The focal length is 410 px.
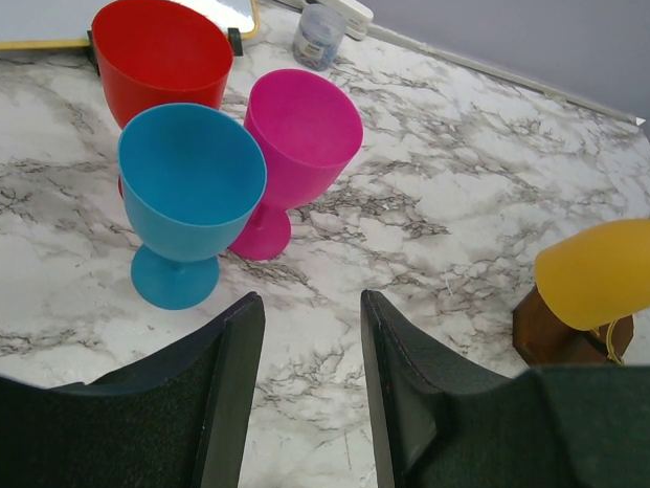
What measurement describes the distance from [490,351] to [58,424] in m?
0.478

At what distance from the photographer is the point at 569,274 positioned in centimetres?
33.8

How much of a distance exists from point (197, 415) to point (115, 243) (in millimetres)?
331

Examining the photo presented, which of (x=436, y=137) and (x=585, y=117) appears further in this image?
(x=585, y=117)

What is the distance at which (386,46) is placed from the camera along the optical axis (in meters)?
0.628

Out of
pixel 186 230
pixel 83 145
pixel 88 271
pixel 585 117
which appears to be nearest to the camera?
pixel 186 230

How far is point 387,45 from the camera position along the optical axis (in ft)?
2.068

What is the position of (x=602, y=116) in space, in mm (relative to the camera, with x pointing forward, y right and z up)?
(792, 546, 250)

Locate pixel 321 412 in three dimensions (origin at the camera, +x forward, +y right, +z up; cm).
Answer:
(36.2, -0.3, -14.9)

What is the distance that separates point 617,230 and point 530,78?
547mm

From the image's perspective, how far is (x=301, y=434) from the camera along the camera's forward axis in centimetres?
34.8

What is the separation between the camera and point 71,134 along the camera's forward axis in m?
0.388

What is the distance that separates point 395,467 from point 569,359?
1.590 feet

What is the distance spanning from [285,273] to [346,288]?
66 mm

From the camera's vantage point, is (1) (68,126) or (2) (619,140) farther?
(2) (619,140)

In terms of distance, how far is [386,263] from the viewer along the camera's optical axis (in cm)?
45.5

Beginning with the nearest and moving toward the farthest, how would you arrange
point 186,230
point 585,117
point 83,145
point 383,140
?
point 186,230, point 83,145, point 383,140, point 585,117

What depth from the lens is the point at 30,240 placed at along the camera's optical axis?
337 mm

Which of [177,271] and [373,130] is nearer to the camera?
[177,271]

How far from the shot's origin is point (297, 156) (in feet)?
1.134

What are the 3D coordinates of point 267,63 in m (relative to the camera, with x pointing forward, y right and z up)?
(0.521, -0.073, 0.228)

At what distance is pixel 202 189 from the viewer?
0.976ft

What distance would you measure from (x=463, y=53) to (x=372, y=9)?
185 mm
